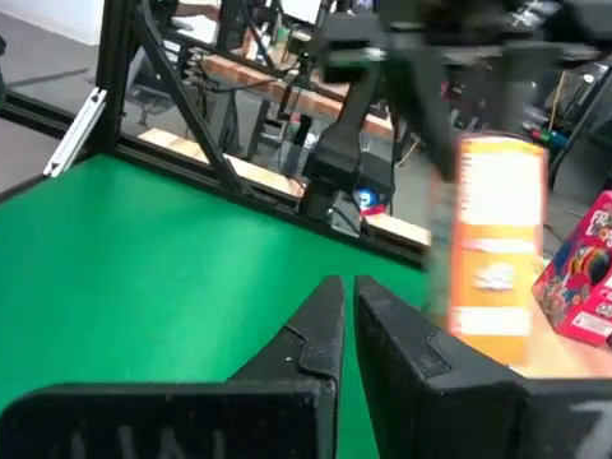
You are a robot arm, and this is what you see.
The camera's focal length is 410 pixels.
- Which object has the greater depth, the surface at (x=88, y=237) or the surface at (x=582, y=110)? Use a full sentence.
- Depth comparison of the surface at (x=88, y=237) and the surface at (x=582, y=110): the farther is the surface at (x=582, y=110).
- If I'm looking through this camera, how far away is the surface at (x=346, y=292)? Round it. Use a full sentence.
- The camera sees the surface at (x=346, y=292) at a depth of 57 cm.
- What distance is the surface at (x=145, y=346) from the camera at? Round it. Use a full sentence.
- In camera coordinates, the surface at (x=145, y=346) has a depth of 39 cm.
